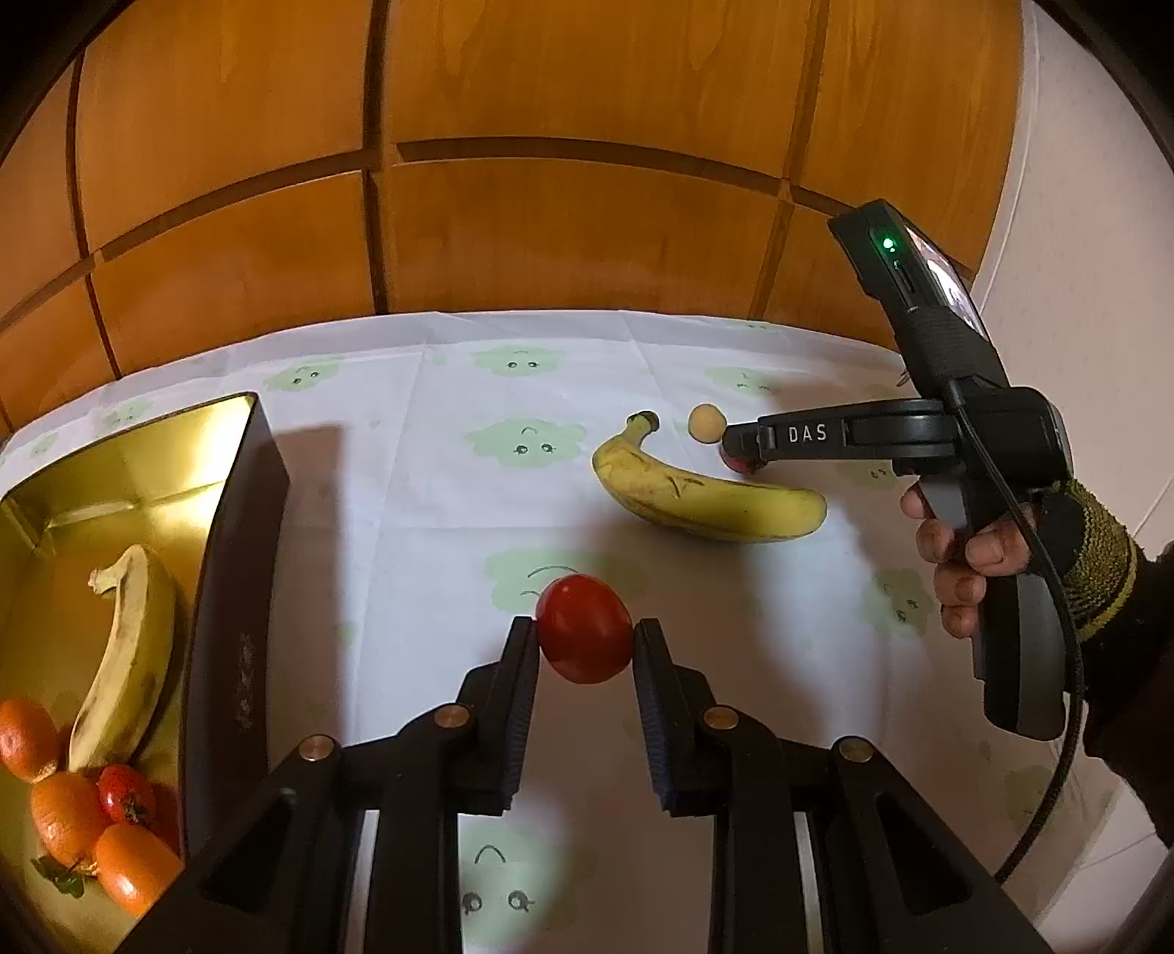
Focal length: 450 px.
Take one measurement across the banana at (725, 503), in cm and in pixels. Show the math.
Actual size ~ 10.8 cm
Opposite edges: (603, 443), (794, 537)
Apparent size = sqrt((794 - 603)**2 + (537 - 443)**2) = 213 px
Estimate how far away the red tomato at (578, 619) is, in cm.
12.6
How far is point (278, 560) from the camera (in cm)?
17.5
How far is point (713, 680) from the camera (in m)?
0.165
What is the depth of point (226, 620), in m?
0.112
